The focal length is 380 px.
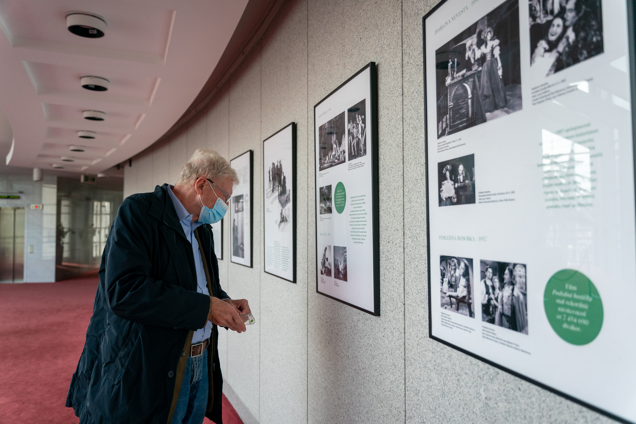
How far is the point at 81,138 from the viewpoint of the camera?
6762mm

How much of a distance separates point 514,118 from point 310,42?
70.9 inches

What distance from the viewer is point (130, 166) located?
992 cm

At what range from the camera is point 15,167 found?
12.2m

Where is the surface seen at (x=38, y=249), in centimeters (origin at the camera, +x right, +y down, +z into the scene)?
(-981, 130, 1319)

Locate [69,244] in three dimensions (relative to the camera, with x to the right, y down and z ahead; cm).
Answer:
(-968, 128, 1462)

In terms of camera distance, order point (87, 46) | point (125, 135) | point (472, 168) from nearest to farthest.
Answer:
point (472, 168)
point (87, 46)
point (125, 135)

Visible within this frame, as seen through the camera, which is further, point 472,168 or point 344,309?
point 344,309

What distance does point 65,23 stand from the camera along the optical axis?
3004mm

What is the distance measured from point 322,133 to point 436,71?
0.97 meters

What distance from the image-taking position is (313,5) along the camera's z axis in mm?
2441

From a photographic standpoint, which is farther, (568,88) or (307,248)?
(307,248)

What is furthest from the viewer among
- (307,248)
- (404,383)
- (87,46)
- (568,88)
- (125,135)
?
(125,135)

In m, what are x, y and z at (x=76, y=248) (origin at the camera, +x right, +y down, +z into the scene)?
(-9.70, 1.47, 15.05)

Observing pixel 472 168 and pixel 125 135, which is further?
pixel 125 135

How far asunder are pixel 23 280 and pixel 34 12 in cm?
1384

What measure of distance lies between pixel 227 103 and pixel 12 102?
2837mm

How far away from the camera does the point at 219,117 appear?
4609 mm

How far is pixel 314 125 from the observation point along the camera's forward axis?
2346 mm

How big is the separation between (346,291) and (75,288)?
13.0 metres

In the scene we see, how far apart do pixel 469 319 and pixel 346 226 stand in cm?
86

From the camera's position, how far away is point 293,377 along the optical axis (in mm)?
2604

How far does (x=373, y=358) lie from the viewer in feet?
5.74
